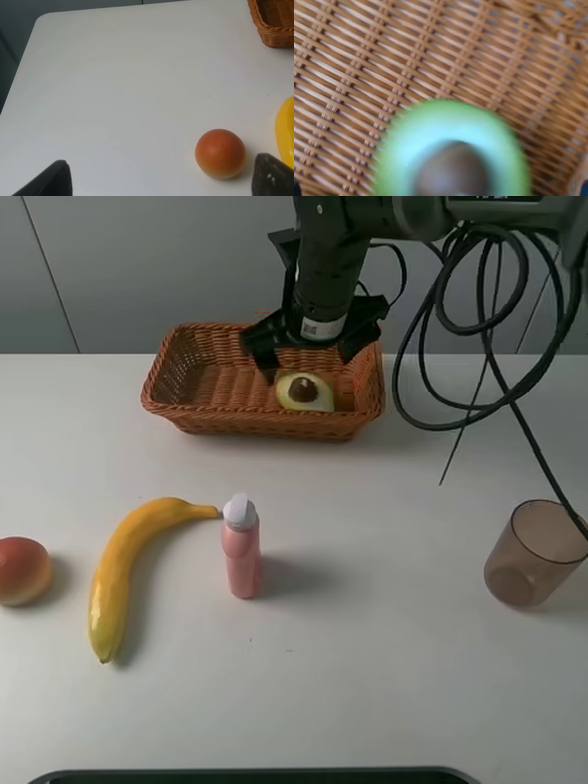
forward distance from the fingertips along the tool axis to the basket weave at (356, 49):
0.100 metres
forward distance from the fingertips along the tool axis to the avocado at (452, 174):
0.037 metres
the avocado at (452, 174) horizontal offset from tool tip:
Right 0.008 metres
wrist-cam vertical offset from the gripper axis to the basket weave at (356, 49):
Up 0.026 metres
